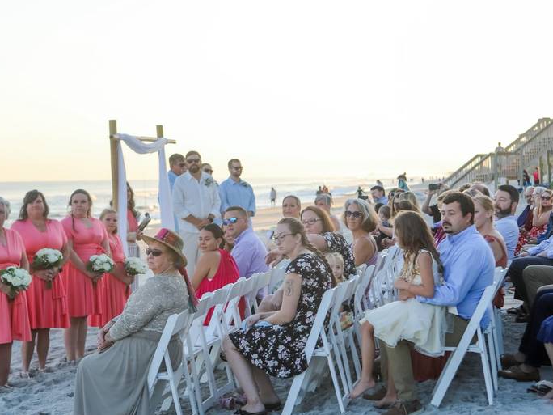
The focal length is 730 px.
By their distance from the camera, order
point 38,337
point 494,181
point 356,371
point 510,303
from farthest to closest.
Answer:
point 494,181
point 510,303
point 38,337
point 356,371

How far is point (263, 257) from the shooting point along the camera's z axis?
7070 millimetres

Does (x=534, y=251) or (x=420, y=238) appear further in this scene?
(x=534, y=251)

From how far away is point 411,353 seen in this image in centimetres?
554

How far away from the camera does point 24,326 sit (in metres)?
6.41

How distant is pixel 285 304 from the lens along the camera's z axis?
5.02 metres

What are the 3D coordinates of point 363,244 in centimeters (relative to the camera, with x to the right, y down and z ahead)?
(86, 37, 725)

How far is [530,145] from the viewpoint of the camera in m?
27.2

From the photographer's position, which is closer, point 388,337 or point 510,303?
point 388,337

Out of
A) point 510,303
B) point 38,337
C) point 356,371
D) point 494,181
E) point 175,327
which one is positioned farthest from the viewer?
point 494,181

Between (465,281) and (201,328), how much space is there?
1907mm

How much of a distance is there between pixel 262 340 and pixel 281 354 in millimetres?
171

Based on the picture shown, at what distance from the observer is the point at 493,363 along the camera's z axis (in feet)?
17.0

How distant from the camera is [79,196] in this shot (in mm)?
7174

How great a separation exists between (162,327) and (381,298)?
9.02ft

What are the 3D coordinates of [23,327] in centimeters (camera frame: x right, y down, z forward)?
(-218, 103, 640)

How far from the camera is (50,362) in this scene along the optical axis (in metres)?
7.28

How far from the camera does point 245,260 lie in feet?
22.8

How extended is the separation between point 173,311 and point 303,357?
3.07 ft

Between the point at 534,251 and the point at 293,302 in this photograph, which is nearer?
the point at 293,302

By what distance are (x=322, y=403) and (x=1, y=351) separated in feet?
9.50

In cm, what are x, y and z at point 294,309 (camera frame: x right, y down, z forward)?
(12, 70, 501)

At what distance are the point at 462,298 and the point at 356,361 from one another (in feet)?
3.78
